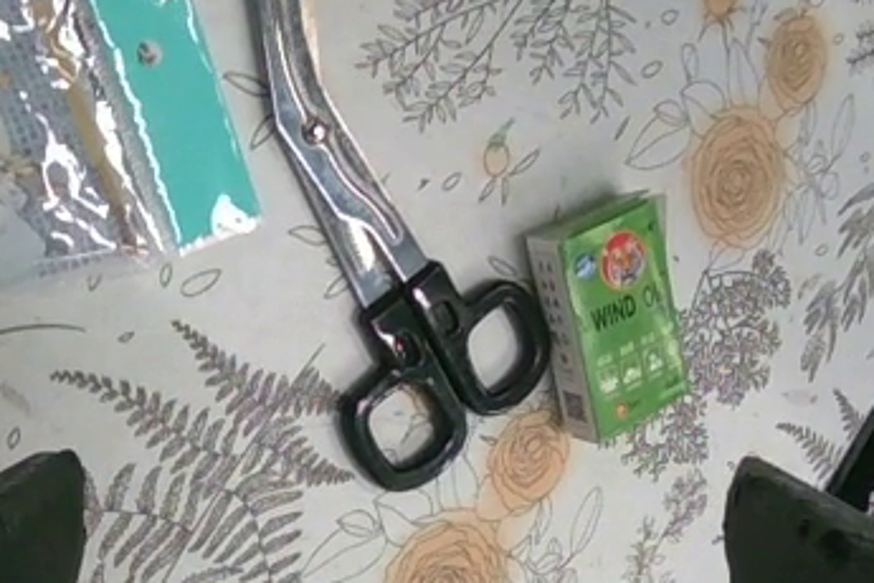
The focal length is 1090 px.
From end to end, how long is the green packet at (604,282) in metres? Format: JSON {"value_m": 0.059}
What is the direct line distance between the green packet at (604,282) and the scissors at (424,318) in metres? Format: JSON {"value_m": 0.049}
